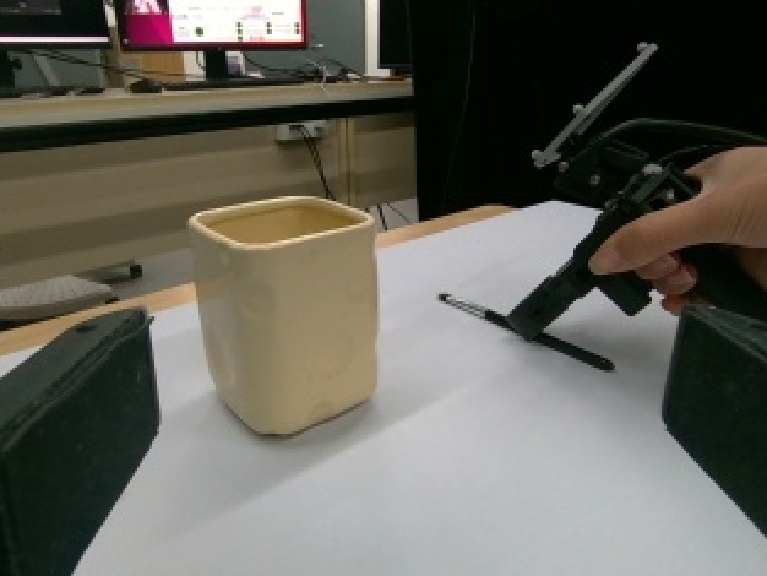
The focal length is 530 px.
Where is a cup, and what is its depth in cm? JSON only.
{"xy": [285, 263], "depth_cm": 23.9}
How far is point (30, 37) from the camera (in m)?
1.48
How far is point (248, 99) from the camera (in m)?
1.47
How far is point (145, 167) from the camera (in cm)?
141.6
